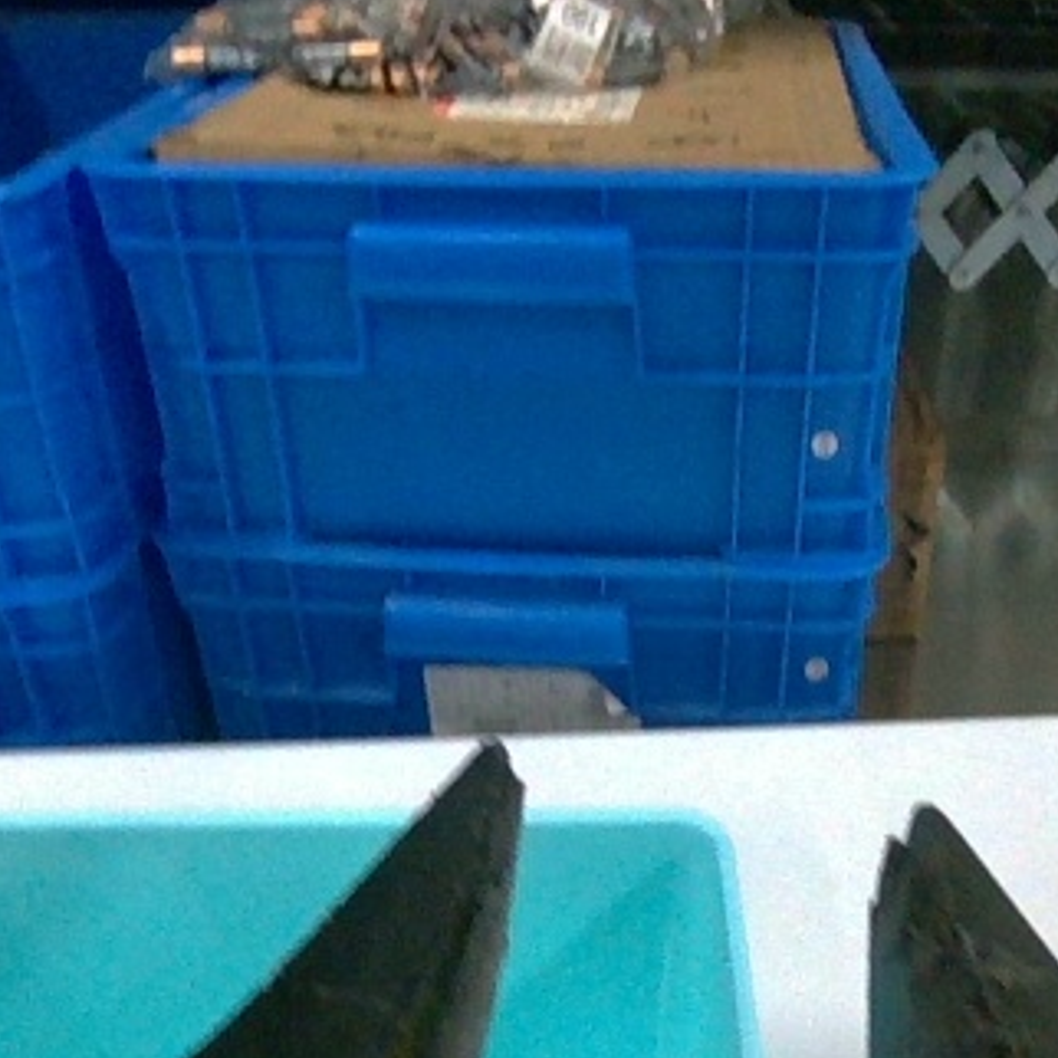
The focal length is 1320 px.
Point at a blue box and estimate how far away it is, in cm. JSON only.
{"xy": [415, 353], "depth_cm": 50.8}
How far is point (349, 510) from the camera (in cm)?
54.7
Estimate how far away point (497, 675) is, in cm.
58.1
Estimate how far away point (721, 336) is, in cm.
49.9
